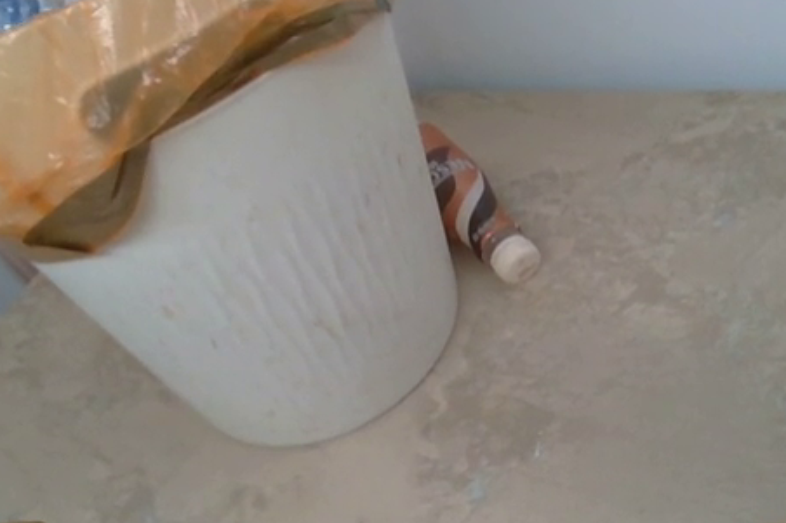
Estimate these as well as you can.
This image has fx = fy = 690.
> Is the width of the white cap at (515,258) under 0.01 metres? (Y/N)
N
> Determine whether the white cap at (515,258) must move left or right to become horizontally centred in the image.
left
